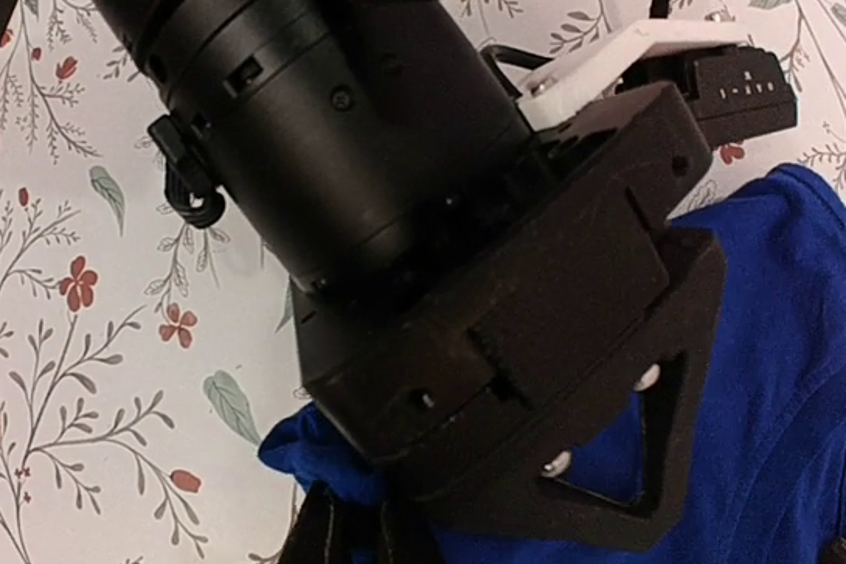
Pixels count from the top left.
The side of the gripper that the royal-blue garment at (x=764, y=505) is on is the right.
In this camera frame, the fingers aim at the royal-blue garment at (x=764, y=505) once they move down.
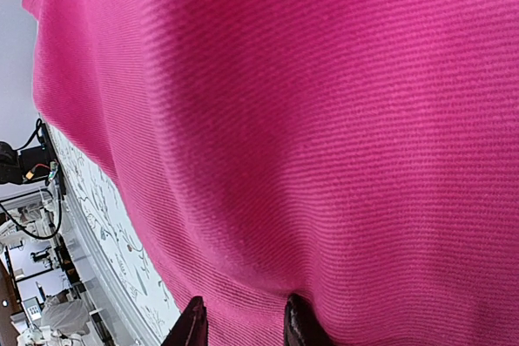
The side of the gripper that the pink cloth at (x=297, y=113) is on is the right.
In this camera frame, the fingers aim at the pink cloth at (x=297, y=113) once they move up.
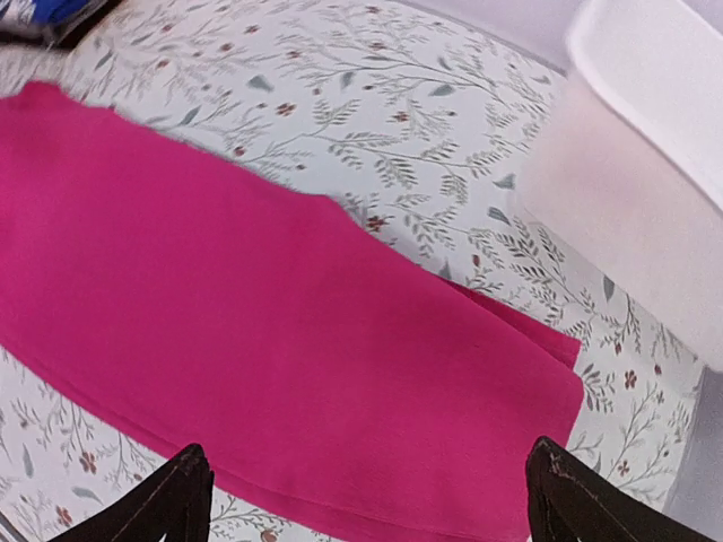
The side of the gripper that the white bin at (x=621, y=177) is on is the right.
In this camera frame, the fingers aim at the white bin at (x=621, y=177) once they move up.
